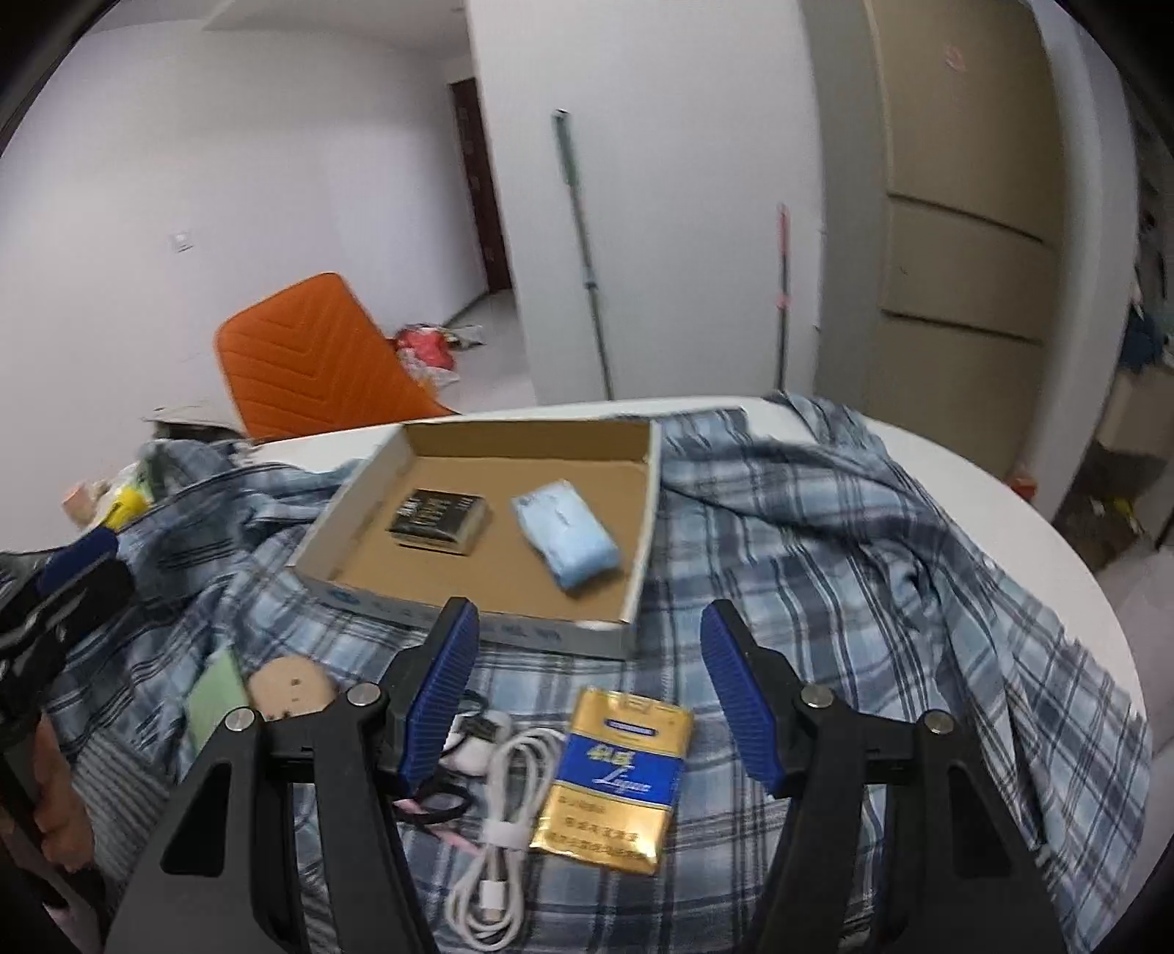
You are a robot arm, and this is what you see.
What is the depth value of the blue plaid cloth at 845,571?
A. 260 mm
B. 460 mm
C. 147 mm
A
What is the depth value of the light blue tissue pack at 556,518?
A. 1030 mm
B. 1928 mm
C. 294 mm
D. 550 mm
C
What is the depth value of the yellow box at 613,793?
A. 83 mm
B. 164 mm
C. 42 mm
B
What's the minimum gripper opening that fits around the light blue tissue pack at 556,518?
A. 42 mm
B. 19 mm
A
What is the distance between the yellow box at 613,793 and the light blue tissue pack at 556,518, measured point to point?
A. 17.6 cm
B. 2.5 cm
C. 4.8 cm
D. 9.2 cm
A
